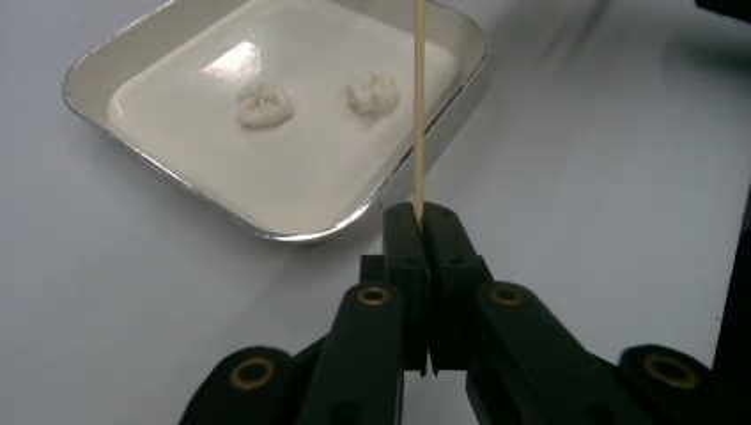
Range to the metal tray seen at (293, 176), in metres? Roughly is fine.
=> Estimated at 0.16 metres.
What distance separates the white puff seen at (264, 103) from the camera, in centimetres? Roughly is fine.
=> It's roughly 17 centimetres from the lens.
